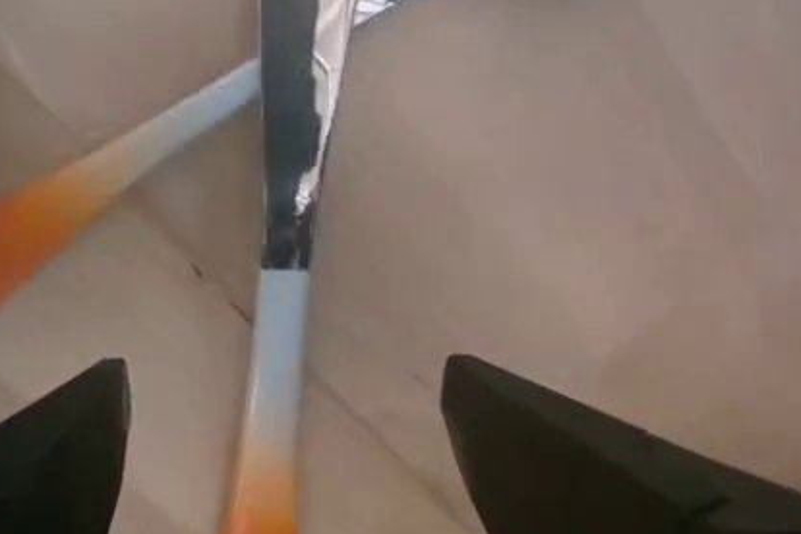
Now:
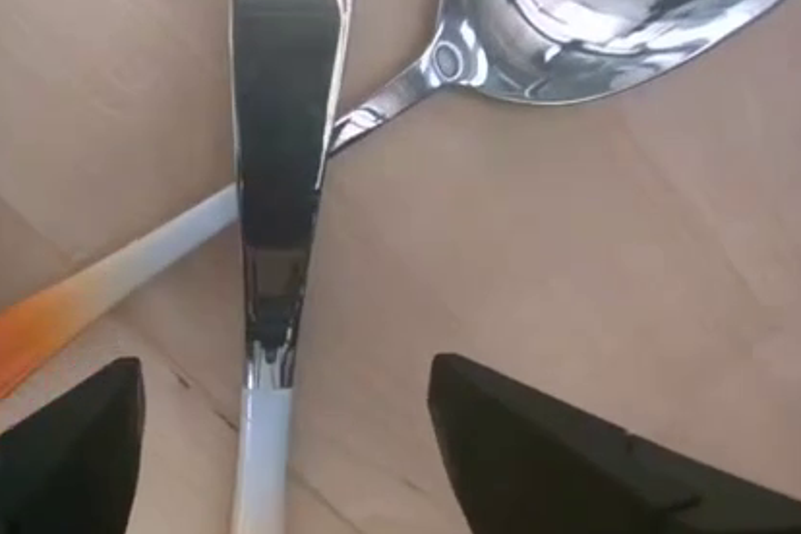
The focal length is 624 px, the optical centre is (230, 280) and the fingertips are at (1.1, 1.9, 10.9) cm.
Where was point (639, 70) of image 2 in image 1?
out of view
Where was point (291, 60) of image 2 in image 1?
out of view
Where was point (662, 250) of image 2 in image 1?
[666, 142]
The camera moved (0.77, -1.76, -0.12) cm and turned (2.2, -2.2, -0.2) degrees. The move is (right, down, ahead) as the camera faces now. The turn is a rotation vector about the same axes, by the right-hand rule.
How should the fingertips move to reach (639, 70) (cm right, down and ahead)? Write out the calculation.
In image 1: out of view, so can't triangulate
Depth by eye ≈ 10.0 cm
Right of the camera = (x − centre x) × depth ÷ focal length = (639 − 230) × 10.0 ÷ 624 = 6.6 cm
Down from the camera = (y − centre y) × depth ÷ focal length = (70 − 280) × 10.0 ÷ 624 = -3.4 cm
Offset = (right, down, depth) − fingertips = (6.6, -3.4, 10.0) − (1.1, 1.9, 10.9) = (5.5, -5.3, -0.9) cm
Between the fingers? no
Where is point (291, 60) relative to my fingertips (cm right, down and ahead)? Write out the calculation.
In image 1: out of view, so can't triangulate
Depth by eye ≈ 10.5 cm
Right of the camera = (x − centre x) × depth ÷ focal length = (291 − 230) × 10.5 ÷ 624 = 1.0 cm
Down from the camera = (y − centre y) × depth ÷ focal length = (60 − 280) × 10.5 ÷ 624 = -3.7 cm
Offset = (right, down, depth) − fingertips = (1.0, -3.7, 10.5) − (1.1, 1.9, 10.9) = (-0.1, -5.6, -0.4) cm
Between the fingers? no
